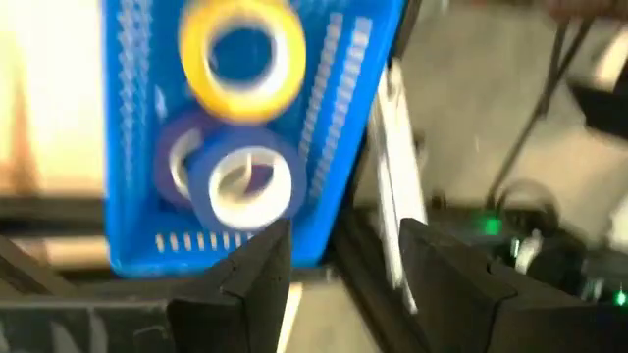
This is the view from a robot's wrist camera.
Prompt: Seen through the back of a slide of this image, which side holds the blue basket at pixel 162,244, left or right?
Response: right

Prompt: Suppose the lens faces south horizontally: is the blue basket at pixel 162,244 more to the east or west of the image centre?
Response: east

